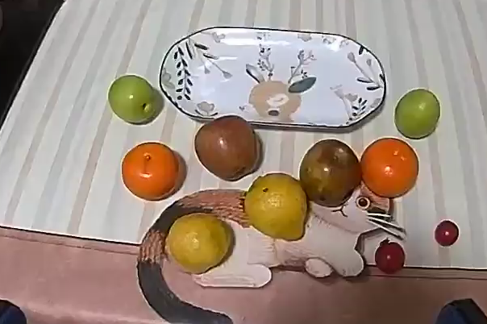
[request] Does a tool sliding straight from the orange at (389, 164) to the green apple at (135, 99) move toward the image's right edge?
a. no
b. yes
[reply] a.
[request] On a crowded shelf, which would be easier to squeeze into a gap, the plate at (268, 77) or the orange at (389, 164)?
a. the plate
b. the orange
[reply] b.
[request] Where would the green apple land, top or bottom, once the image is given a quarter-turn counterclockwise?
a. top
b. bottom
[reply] b.
